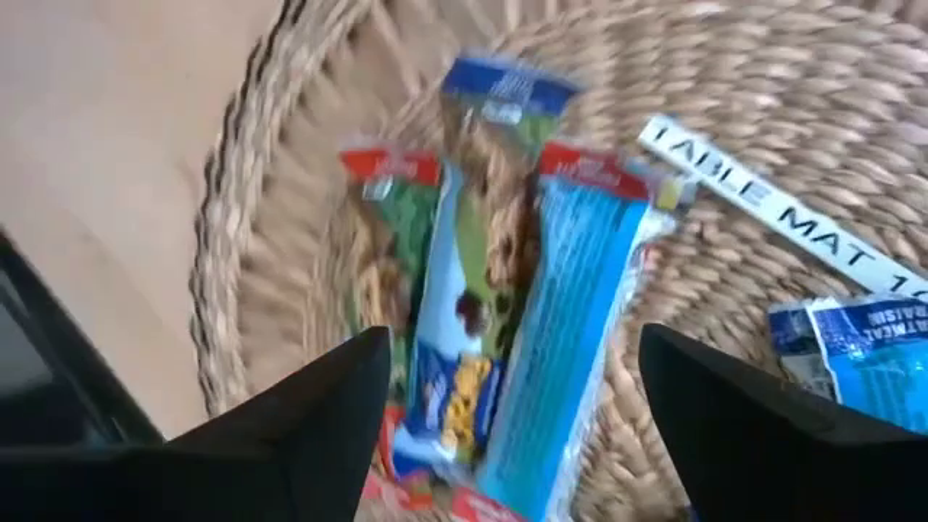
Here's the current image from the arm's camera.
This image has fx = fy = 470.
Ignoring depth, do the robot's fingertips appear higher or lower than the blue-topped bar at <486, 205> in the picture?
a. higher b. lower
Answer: b
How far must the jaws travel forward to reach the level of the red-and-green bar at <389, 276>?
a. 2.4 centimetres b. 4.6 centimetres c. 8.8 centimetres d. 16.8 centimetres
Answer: b
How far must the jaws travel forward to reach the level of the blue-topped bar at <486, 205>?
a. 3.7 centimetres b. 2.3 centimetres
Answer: a
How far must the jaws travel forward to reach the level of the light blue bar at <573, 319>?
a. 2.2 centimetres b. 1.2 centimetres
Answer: a
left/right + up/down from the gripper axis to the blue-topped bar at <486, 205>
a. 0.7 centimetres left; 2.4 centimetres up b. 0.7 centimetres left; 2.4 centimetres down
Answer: a
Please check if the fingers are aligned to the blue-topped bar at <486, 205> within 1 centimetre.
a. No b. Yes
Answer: a
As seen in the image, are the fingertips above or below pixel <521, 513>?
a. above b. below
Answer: a
